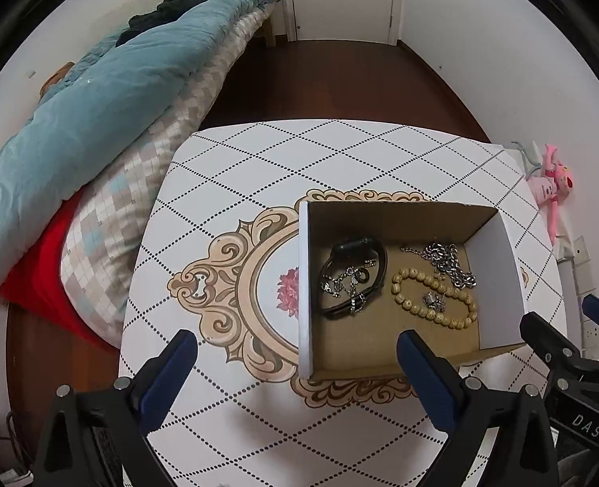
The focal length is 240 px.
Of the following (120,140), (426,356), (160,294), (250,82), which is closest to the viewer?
(426,356)

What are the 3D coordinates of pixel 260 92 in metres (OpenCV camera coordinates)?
(-0.208, -0.825, 1.135)

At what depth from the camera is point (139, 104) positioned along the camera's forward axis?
0.899 feet

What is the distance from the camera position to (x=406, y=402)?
0.17m

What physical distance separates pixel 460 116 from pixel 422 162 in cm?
122.1

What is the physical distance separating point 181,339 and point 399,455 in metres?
0.21

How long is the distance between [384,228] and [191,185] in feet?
0.76

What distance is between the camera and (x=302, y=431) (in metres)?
0.16

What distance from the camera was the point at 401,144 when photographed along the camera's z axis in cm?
29.3

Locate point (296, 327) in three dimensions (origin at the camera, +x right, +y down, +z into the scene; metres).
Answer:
(-0.003, 0.073, 0.203)

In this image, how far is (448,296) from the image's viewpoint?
20.3 centimetres

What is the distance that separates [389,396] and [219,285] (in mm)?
188

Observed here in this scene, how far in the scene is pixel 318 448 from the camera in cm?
15.4

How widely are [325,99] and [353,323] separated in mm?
1185

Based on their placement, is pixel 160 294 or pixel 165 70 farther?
pixel 165 70

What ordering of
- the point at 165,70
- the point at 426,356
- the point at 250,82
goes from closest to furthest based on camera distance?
1. the point at 426,356
2. the point at 165,70
3. the point at 250,82

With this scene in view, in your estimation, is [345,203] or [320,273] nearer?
[345,203]

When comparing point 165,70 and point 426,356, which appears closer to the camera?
point 426,356

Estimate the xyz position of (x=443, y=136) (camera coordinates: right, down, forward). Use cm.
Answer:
(22.1, -16.9, 30.3)

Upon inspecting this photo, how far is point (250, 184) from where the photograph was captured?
0.899ft

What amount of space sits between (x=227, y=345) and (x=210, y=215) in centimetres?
14.2

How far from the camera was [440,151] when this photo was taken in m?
0.29

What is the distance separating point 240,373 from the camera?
0.616ft
